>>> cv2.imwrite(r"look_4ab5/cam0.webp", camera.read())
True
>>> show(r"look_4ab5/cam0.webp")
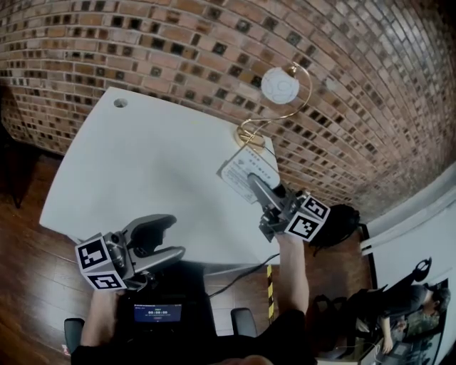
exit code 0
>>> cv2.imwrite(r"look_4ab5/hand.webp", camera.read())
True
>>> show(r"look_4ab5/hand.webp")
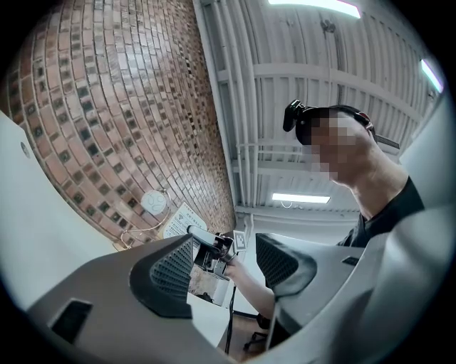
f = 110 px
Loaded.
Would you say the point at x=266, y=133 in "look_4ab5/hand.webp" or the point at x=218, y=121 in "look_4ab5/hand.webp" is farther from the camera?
point at x=266, y=133 in "look_4ab5/hand.webp"
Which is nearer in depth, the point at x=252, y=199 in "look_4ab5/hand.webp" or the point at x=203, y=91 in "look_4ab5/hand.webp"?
point at x=203, y=91 in "look_4ab5/hand.webp"
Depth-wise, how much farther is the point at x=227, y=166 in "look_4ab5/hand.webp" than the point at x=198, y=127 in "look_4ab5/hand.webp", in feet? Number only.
3
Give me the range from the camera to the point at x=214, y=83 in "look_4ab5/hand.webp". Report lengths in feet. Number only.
3
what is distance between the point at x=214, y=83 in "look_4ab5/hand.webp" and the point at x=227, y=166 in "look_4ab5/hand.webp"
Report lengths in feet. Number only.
4
